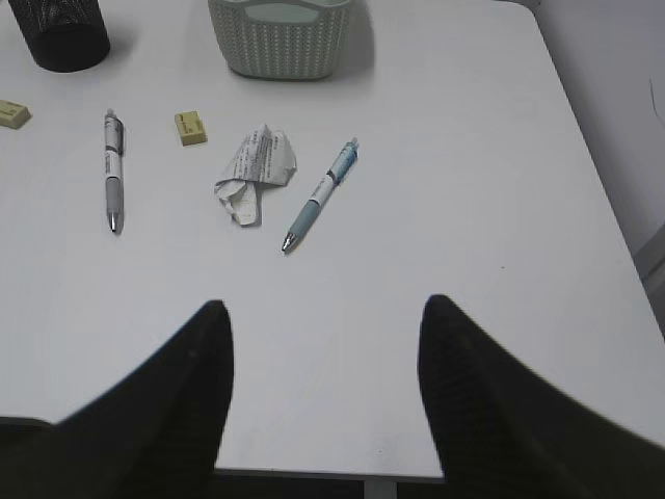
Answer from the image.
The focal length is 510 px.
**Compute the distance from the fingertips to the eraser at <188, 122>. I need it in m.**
0.397 metres

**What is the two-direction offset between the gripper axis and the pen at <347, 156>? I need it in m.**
0.023 metres right; 0.058 metres down

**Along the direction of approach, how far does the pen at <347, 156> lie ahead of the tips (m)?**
0.352 metres

